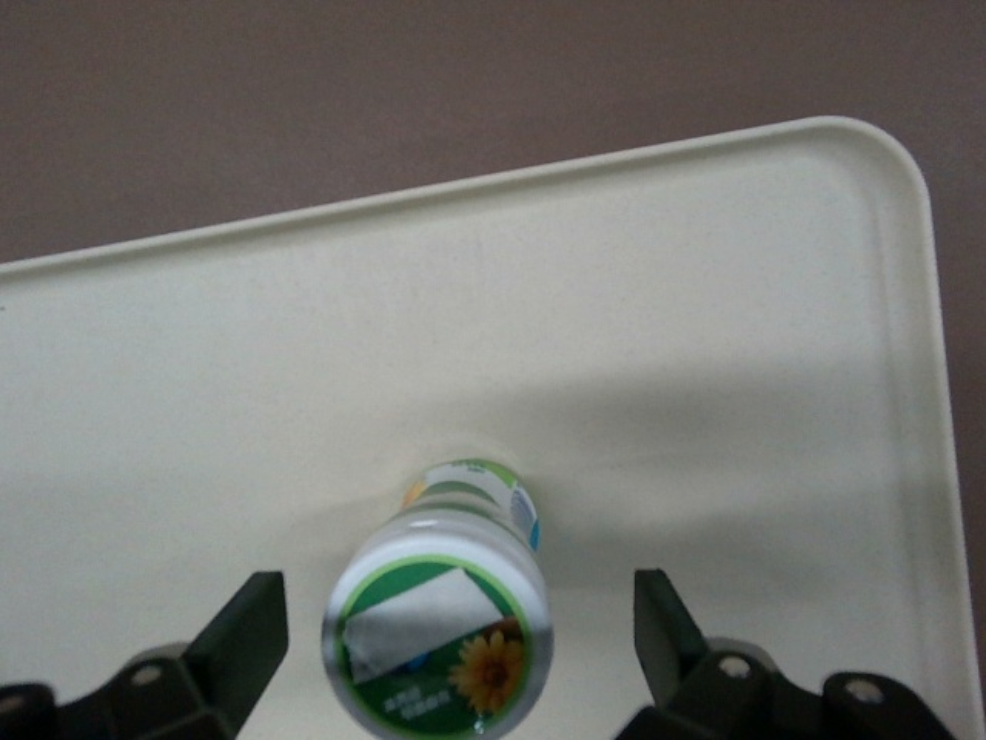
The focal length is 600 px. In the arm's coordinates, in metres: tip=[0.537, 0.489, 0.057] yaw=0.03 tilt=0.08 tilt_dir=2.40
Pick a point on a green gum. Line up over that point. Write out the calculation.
Green gum: pixel (436, 643)
Going straight down, the gripper lands at: (462, 574)
Error right in the picture ≈ -0.003 m
Error up in the picture ≈ -0.008 m
Picture right, in the arm's axes = (cos(yaw), sin(yaw)) = (cos(0.03), sin(0.03)) = (1.000, 0.030)
Picture up, in the arm's axes = (-sin(yaw), cos(yaw)) = (-0.030, 1.000)
Move = error right × picture right + error up × picture up = -0.003 × (1.000, 0.030) + (-0.008) × (-0.030, 1.000) = (-0.003, -0.008) m
Goal = tip + move = (0.537, 0.489) + (-0.003, -0.008) = (0.534, 0.481) m
Distance to move = √((-0.003)² + (-0.008)²) = 0.009 m
Already lined up (within 0.02 m)? 0.009 < 0.02, so yes
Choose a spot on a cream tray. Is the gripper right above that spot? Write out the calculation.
Cream tray: pixel (692, 355)
Going straight down, the gripper lands at: (462, 574)
Error right in the picture ≈ 0.076 m
Error up in the picture ≈ 0.054 m
Picture right, in the arm's axes = (cos(yaw), sin(yaw)) = (cos(0.03), sin(0.03)) = (1.000, 0.030)
Picture up, in the arm's axes = (-sin(yaw), cos(yaw)) = (-0.030, 1.000)
Move = error right × picture right + error up × picture up = 0.076 × (1.000, 0.030) + 0.054 × (-0.030, 1.000) = (0.074, 0.056) m
Goal = tip + move = (0.537, 0.489) + (0.074, 0.056) = (0.611, 0.545) m
Distance to move = √(0.074² + 0.056²) = 0.093 m
Lined up (within 0.02 m)? 0.093 ≥ 0.02, so no
